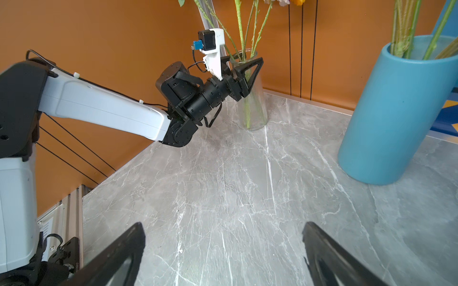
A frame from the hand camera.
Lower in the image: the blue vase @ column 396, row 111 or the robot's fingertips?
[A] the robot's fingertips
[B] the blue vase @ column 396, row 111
A
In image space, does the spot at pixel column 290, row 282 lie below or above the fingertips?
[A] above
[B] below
B
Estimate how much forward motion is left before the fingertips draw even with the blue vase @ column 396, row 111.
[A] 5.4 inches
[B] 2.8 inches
A
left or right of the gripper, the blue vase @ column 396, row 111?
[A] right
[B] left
A
